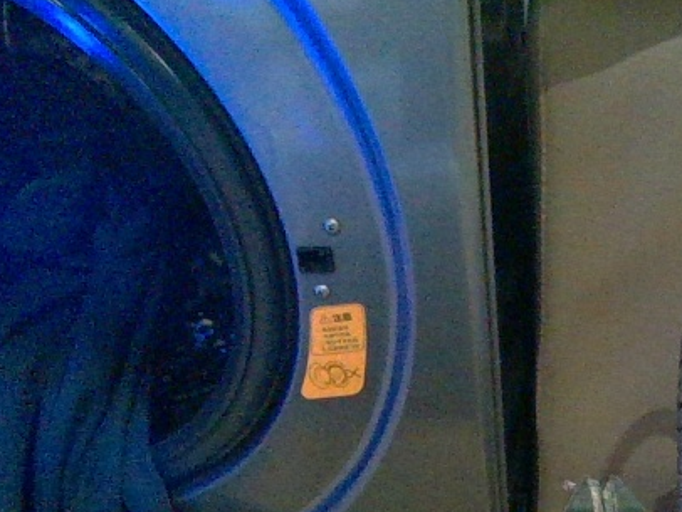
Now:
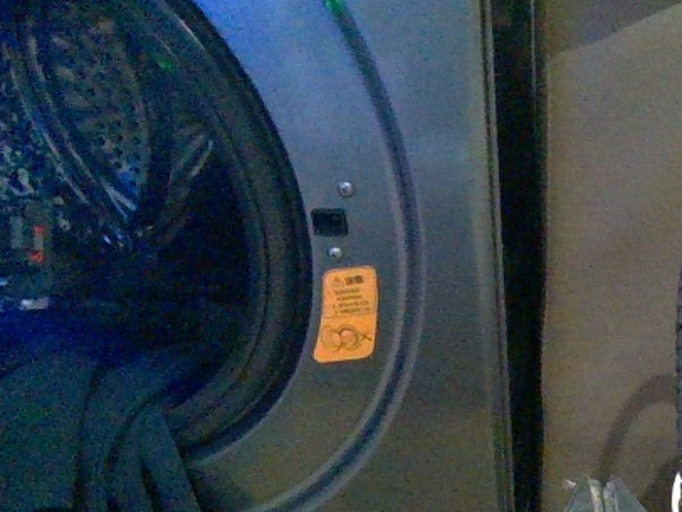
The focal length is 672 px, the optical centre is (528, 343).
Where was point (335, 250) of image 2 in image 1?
[321, 288]
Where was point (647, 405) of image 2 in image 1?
[645, 438]
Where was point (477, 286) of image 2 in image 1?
[469, 323]
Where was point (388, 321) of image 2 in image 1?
[378, 358]
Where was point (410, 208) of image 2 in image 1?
[399, 245]
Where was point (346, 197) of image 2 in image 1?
[333, 234]
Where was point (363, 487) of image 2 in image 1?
out of view
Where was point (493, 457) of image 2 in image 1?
[486, 492]
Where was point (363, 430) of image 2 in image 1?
[353, 466]
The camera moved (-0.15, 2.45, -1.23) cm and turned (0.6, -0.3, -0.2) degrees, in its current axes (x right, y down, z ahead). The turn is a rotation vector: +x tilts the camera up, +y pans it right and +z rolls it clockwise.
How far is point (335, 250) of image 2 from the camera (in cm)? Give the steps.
In image 1: (321, 288)
Lens distortion: small
Corrected for the turn = (321, 288) rotated by (-0.6, 0.3, 0.2) degrees = (325, 294)
Parallax in y = 294 - 250 = 44 px
Pixels from centre = 294 - 343 = -49 px
Depth = (focal length * move down - pixels from centre * move ahead) / parallax = (672 * 2.45 - (-49) * (-1.23)) / 44 = (1646.4 - 60.27) / 44 = 1586.13 / 44 = 36.0 cm
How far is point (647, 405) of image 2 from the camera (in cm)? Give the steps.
In image 1: (645, 438)
Lens distortion: small
Corrected for the turn = (645, 438) rotated by (-0.6, 0.3, 0.2) degrees = (648, 446)
Parallax in y = 446 - 405 = 41 px
Pixels from centre = 446 - 343 = 103 px
Depth = (focal length * move down - pixels from centre * move ahead) / parallax = (672 * 2.45 - 103 * (-1.23)) / 41 = (1646.4 - (-126.69)) / 41 = 1773.09 / 41 = 43.2 cm
